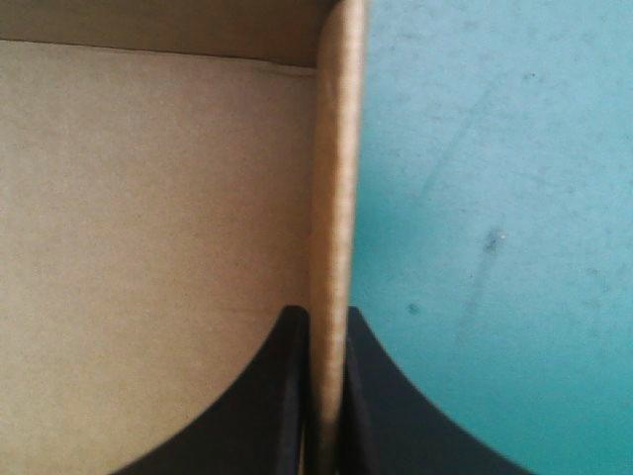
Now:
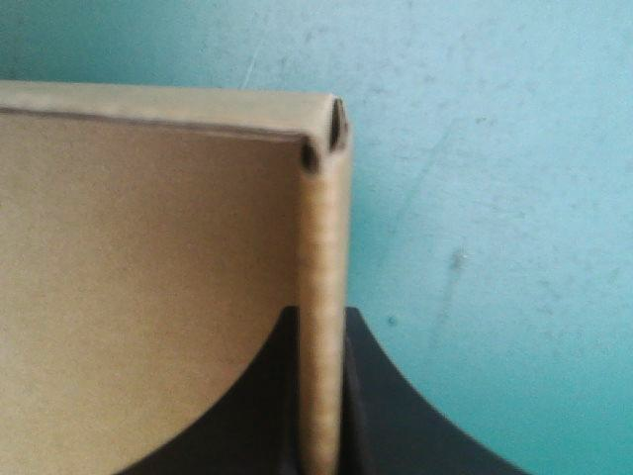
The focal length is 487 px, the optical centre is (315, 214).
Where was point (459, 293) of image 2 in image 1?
[493, 279]
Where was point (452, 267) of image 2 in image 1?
[487, 249]
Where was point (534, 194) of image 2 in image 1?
[587, 166]
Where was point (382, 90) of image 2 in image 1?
[415, 36]
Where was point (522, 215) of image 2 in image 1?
[572, 190]
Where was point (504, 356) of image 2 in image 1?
[541, 354]
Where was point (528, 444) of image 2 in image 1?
[563, 456]
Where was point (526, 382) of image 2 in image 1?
[565, 385]
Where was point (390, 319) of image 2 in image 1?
[411, 305]
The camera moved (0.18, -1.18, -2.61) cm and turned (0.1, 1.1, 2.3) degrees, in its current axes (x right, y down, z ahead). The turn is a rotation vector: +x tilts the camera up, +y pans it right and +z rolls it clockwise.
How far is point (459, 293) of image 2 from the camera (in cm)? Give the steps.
In image 1: (493, 279)
Lens distortion: small
Without the rotation = (493, 279) rotated by (-0.1, -1.1, -2.3) degrees = (485, 272)
Disparity in x = 485 - 459 = 26 px
Pixels from centre = 485 - 315 = 170 px
Depth = (focal length * move right - pixels from centre * move ahead) / disparity = (487 * 0.18 - 170 * (-2.61)) / 26 = (87.66 - (-443.7)) / 26 = 531.36 / 26 = 20.4 cm
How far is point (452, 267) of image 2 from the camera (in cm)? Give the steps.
In image 1: (487, 249)
Lens distortion: small
Without the rotation = (487, 249) rotated by (-0.1, -1.1, -2.3) degrees = (478, 243)
Disparity in x = 478 - 452 = 26 px
Pixels from centre = 478 - 315 = 163 px
Depth = (focal length * move right - pixels from centre * move ahead) / disparity = (487 * 0.18 - 163 * (-2.61)) / 26 = (87.66 - (-425.43)) / 26 = 513.09 / 26 = 19.7 cm
